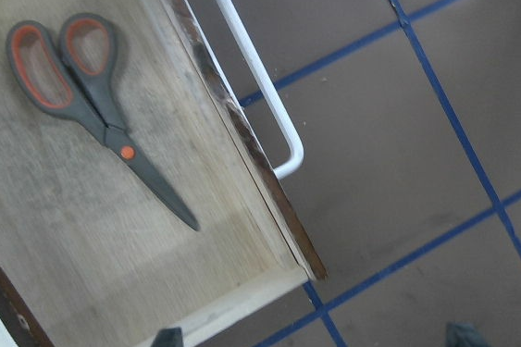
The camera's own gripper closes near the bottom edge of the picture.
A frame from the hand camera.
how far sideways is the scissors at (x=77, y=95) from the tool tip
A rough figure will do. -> 162 mm left.
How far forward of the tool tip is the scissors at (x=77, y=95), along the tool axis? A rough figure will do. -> 165 mm.
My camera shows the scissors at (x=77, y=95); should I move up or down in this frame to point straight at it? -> Up.
